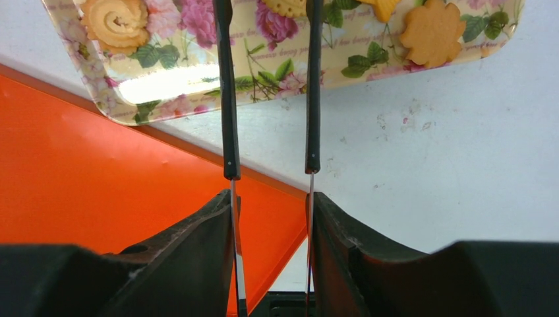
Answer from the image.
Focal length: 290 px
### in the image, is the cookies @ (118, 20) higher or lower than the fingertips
Higher

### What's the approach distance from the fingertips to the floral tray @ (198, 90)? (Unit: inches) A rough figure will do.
4in

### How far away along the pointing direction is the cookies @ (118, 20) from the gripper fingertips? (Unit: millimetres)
108mm

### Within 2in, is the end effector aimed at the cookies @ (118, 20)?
No

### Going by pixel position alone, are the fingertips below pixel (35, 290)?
No

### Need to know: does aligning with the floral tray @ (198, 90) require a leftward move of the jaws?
Yes

